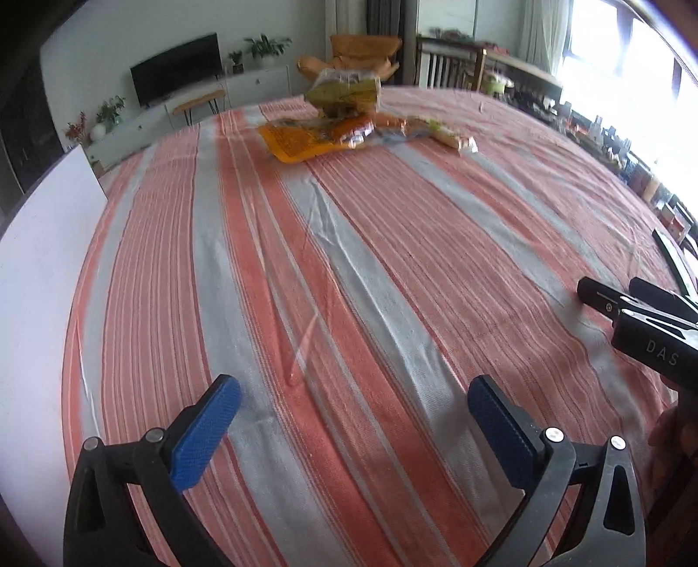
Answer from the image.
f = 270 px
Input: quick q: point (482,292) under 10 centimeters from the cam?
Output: No.
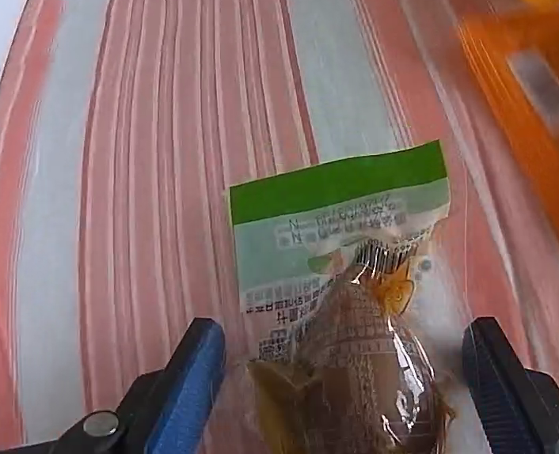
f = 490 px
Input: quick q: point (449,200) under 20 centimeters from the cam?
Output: Yes.
